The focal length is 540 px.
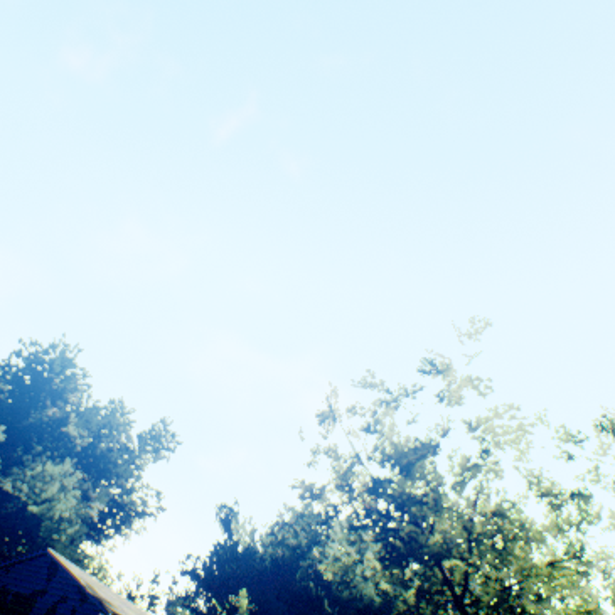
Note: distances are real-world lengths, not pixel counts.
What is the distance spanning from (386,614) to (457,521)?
51714mm

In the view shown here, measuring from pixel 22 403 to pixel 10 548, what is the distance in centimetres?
1197

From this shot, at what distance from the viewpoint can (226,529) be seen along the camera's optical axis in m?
78.9

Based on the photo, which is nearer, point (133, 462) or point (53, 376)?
point (53, 376)

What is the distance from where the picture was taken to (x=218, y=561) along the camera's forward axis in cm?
7613

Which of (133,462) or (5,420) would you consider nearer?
(5,420)

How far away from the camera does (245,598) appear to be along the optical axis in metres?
57.7

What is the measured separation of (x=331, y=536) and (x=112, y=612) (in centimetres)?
5553

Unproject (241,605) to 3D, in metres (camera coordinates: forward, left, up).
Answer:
(56.94, 7.31, -30.83)

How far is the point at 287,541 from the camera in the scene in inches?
3084

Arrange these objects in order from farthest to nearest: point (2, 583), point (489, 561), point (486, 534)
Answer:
point (2, 583) > point (489, 561) > point (486, 534)

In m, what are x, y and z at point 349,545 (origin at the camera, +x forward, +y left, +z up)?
(83.69, -5.35, -35.10)

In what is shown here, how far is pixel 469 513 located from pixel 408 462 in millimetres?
3174

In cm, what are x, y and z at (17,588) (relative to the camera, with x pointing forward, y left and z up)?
(2809, 1597, -1543)

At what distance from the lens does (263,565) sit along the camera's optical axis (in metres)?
78.8

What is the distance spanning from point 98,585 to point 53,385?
23441 millimetres

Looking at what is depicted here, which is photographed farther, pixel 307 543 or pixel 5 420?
pixel 307 543

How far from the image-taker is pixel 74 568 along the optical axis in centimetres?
2862

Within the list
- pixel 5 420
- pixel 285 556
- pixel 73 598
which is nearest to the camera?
pixel 73 598

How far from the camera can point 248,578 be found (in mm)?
75655

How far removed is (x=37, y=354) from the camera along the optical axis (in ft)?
163

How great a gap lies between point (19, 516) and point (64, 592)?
60.1ft

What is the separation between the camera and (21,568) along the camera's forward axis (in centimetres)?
2898
